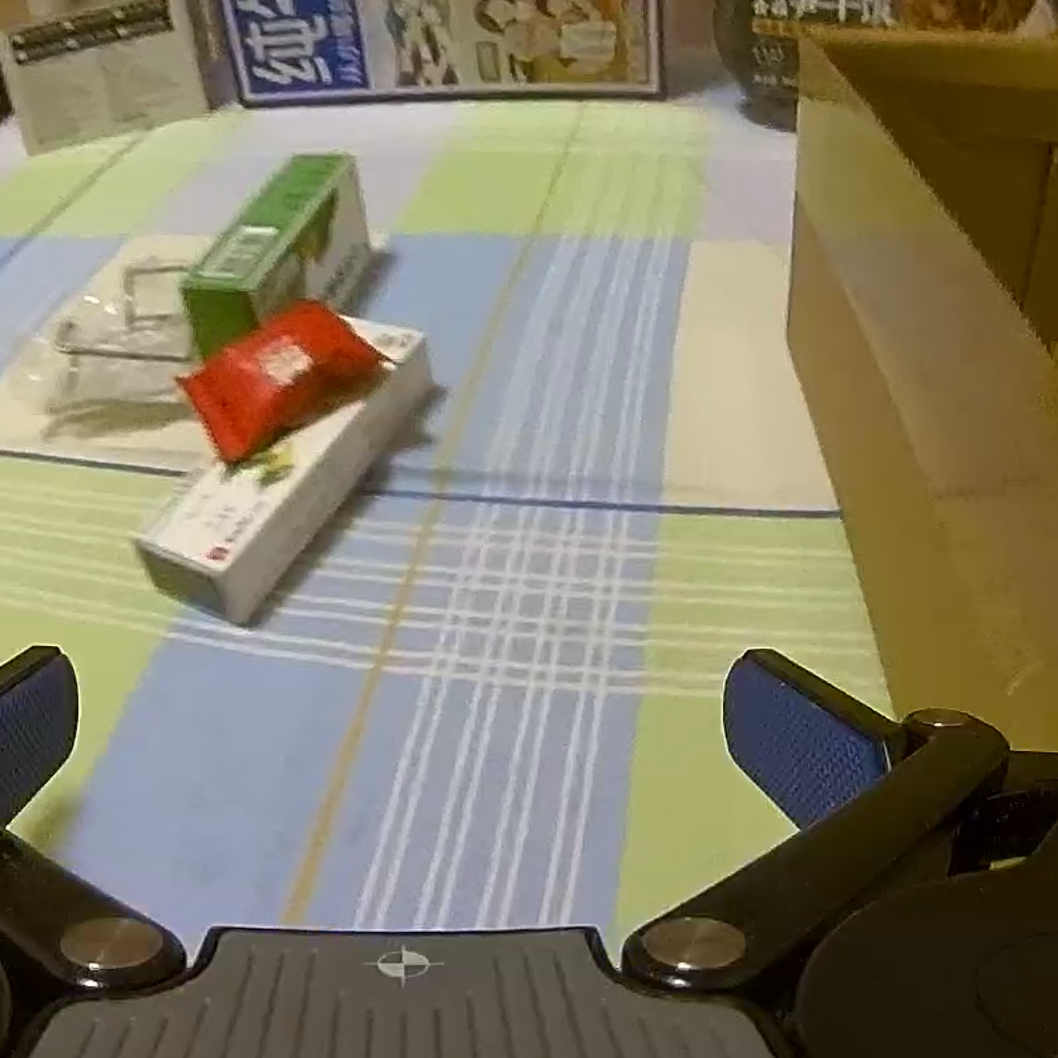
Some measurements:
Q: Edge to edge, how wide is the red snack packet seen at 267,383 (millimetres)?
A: 35 millimetres
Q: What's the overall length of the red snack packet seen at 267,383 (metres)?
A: 0.058 metres
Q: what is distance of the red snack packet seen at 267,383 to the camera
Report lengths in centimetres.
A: 32.0 centimetres
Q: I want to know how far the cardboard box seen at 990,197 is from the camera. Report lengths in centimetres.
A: 30.8 centimetres
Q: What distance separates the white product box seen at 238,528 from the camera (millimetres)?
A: 294 millimetres
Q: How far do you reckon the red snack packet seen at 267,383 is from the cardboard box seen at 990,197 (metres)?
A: 0.265 metres
